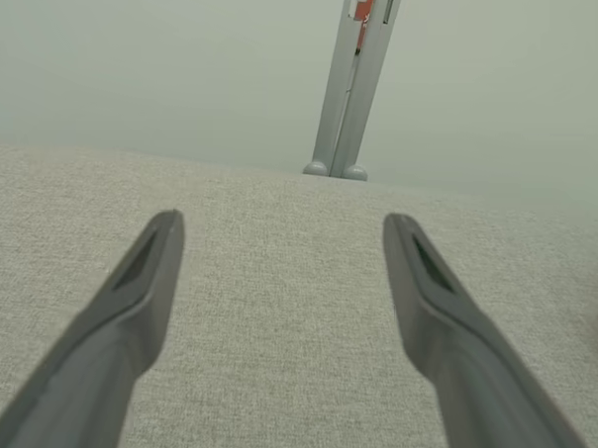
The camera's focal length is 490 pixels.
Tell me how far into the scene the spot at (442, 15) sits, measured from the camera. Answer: The camera is 681 millimeters from the spot at (442, 15).
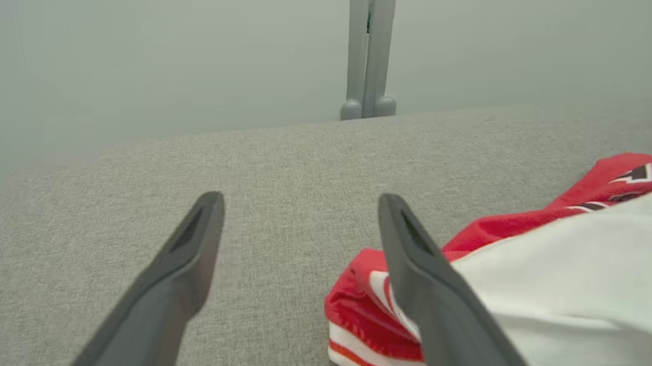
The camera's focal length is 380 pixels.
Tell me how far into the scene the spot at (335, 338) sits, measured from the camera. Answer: The camera is 169 millimeters from the spot at (335, 338).
